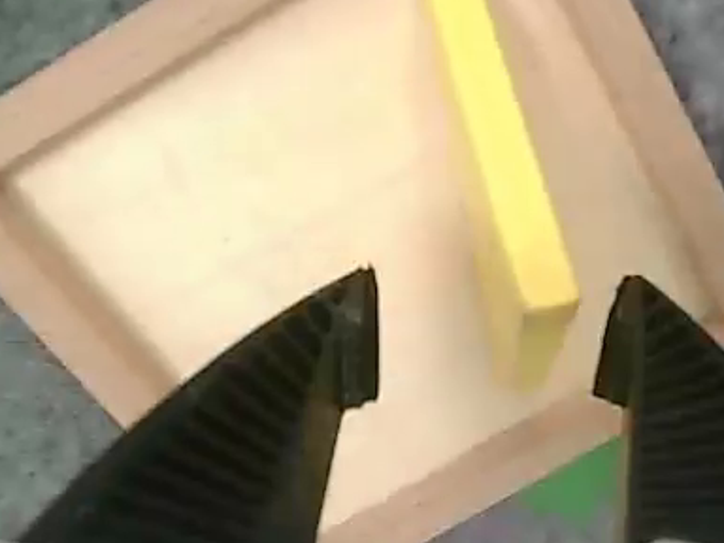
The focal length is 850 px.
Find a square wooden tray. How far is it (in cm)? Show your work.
Location: (236, 148)
Opposite edges: (89, 388), (656, 57)
Span in the image = √((656 - 89)² + (388 - 57)²) = 657 px
Real span ≈ 12.7 cm
Depth = focal length × real span / span in the image = 850 × 12.7 / 657 = 16.4 cm
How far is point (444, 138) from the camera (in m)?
0.164
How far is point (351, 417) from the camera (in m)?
0.182
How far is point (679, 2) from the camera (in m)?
0.169
